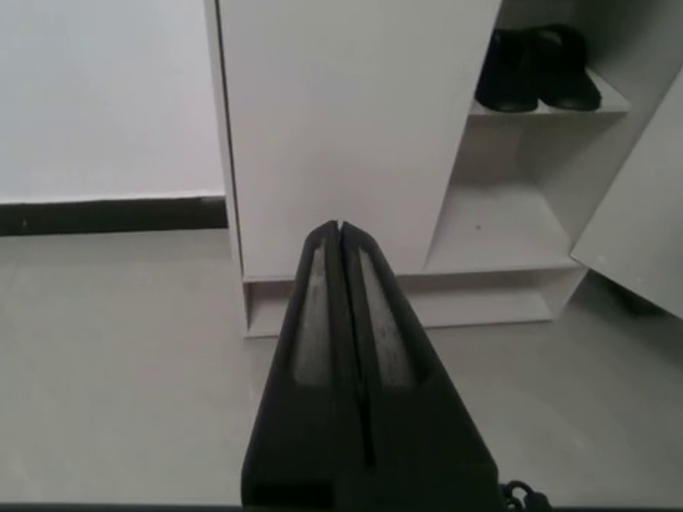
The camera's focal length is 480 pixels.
Prompt: how far is the point at <626, 239> from the point at <106, 443> in real life
Reply in plain English.
Response: The point at <626, 239> lies at a distance from the point at <106, 443> of about 736 millimetres.

Prompt: Tell me how far into the scene the point at <636, 30> sits, measured from the camera. Reply in plain English.
Response: The point at <636, 30> lies at roughly 611 millimetres from the camera.

Prompt: How far does the camera sit from the point at <106, 443>? Reply in plain English.
Response: The camera depth at the point at <106, 443> is 620 millimetres.

